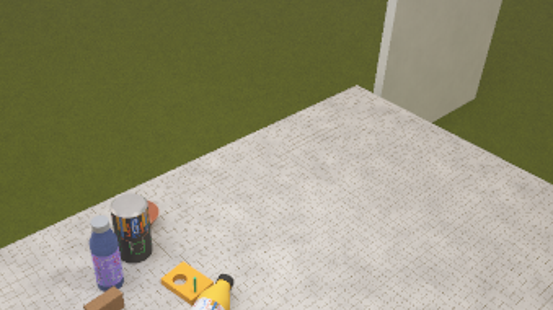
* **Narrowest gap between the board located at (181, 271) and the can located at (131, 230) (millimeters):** 61
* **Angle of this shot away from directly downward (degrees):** 54
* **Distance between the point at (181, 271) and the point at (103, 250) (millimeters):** 155
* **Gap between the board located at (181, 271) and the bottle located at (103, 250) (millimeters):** 67
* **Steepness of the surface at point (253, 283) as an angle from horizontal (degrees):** 0
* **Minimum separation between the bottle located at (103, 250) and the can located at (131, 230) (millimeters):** 25
